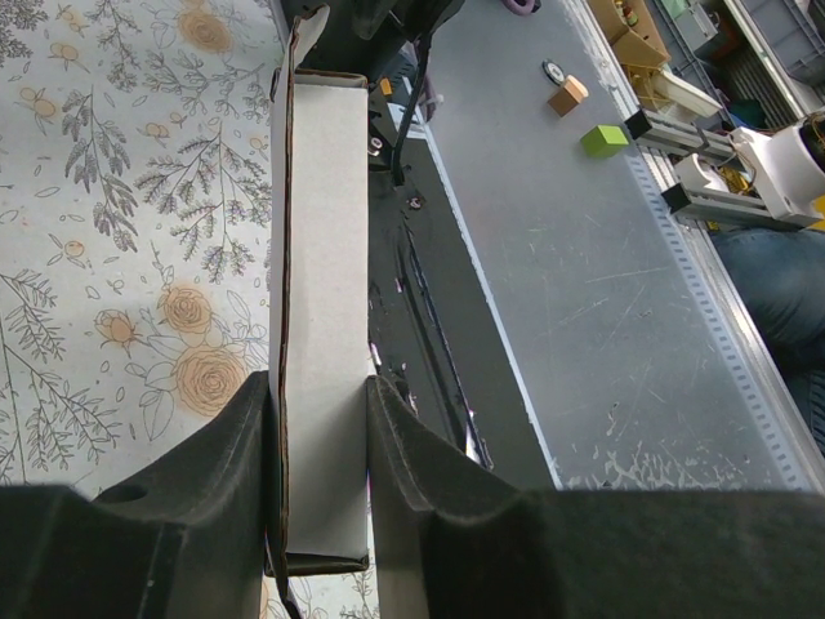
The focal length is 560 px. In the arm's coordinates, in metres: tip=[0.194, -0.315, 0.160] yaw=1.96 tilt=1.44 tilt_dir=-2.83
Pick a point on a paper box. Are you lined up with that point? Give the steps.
Paper box: pixel (319, 99)
Where the gripper would land, going straight down: (323, 385)
Error right in the image ≈ -0.022 m
Error up in the image ≈ 0.061 m
Image right, in the arm's axes = (cos(yaw), sin(yaw)) = (cos(1.96), sin(1.96)) = (-0.379, 0.925)
Image up, in the arm's axes = (-sin(yaw), cos(yaw)) = (-0.925, -0.379)
Move = error right · image right + error up · image up = -0.022 · (-0.379, 0.925) + 0.061 · (-0.925, -0.379) = (-0.048, -0.043) m
Goal = tip + move = (0.194, -0.315) + (-0.048, -0.043) = (0.146, -0.358) m
Distance to move = √((-0.048)² + (-0.043)²) = 0.064 m
Lined up (within 0.02 m)? 0.064 ≥ 0.02, so no
